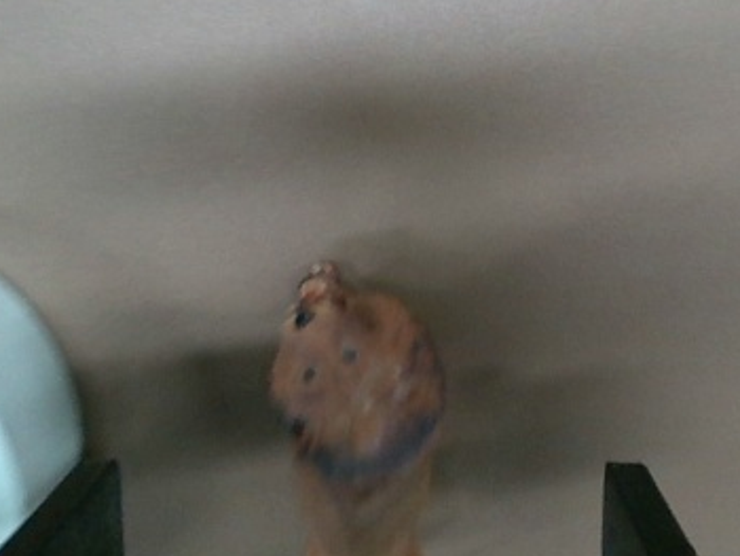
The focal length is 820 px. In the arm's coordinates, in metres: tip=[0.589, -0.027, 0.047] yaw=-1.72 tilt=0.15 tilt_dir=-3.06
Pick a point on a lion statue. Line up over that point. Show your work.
Lion statue: pixel (360, 459)
Where the gripper would land: (365, 481)
Error right in the picture ≈ 0.000 m
Error up in the picture ≈ 0.016 m
Picture right, in the arm's axes = (cos(yaw), sin(yaw)) = (cos(-1.72), sin(-1.72)) = (-0.149, -0.989)
Picture up, in the arm's axes = (-sin(yaw), cos(yaw)) = (0.989, -0.149)
Move = error right × picture right + error up × picture up = 0.000 × (-0.149, -0.989) + 0.016 × (0.989, -0.149) = (0.016, -0.002) m
Target = tip + move = (0.589, -0.027) + (0.016, -0.002) = (0.605, -0.029) m
Distance to move = √(0.016² + (-0.002)²) = 0.016 m
Already lined up (within 0.02 m)? 0.016 < 0.02, so yes
